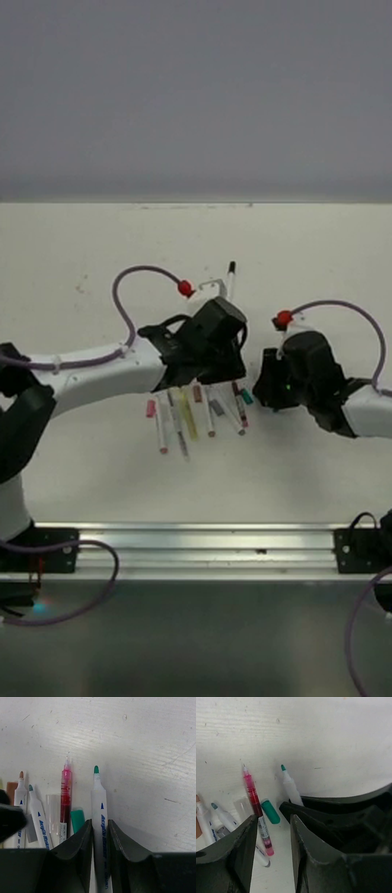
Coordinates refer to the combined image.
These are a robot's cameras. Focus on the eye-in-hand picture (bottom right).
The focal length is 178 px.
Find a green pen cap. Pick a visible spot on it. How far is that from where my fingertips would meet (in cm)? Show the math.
Where the fingertips would meet: at (276, 818), depth ≈ 14.8 cm
Green pen cap: at (270, 810), depth ≈ 21.7 cm
Forward = object depth − fingertip depth = 21.7 − 14.8 = 6.9 cm
Right of the fingertips ≈ -1.1 cm
Down from the fingertips ≈ 0.2 cm
Total distance = √(forward² + right² + down²) = √(6.9² + (-1.1)² + 0.2²) = 7.0 cm
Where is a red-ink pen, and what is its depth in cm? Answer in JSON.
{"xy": [255, 802], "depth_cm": 20.7}
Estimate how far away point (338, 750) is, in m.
0.253
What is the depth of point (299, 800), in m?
0.213
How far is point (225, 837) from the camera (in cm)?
9.6
